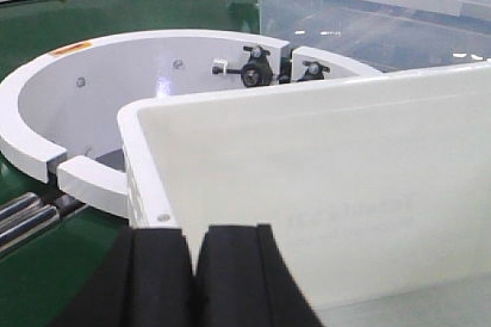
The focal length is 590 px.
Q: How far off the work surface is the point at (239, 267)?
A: Approx. 32.8 centimeters.
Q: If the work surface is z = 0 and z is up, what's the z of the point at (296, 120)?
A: Approx. 19.7 centimeters.
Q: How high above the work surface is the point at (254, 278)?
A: Approx. 32.9 centimeters.
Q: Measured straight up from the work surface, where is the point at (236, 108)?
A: Approx. 21.2 centimeters.
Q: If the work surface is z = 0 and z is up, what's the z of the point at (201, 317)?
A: Approx. 32.8 centimeters.
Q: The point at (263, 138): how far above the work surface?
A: Approx. 18.5 centimeters.
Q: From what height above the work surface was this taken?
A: Approx. 39.8 centimeters.
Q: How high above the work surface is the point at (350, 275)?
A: Approx. 3.6 centimeters.
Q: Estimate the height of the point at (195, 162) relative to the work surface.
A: Approx. 17.3 centimeters.
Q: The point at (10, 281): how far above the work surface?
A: Approx. 0.0 centimeters.
